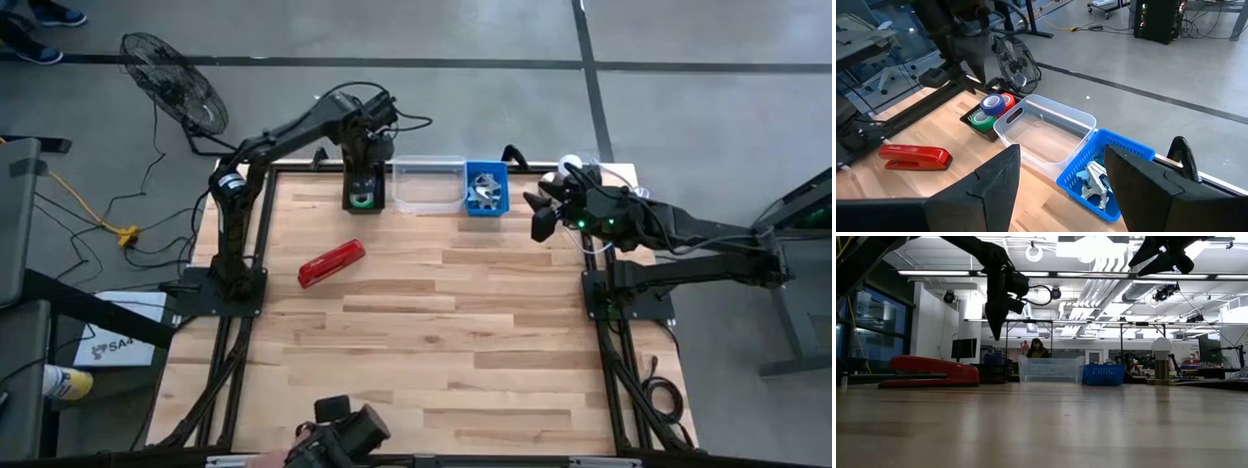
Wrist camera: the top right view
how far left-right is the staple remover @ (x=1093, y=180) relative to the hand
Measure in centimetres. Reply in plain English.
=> The left-right offset of the staple remover @ (x=1093, y=180) with respect to the end effector is 7.2 centimetres to the right.
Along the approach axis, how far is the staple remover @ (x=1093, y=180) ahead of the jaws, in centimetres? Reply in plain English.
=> Ignoring sideways offset, the staple remover @ (x=1093, y=180) is ahead of the fingertips along the approach axis by 20.4 centimetres.
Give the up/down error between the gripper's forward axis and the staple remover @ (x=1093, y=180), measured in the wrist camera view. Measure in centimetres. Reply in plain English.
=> Aligning the fingers with the staple remover @ (x=1093, y=180), as seen in the wrist camera, takes a vertical move of 17.7 centimetres down.
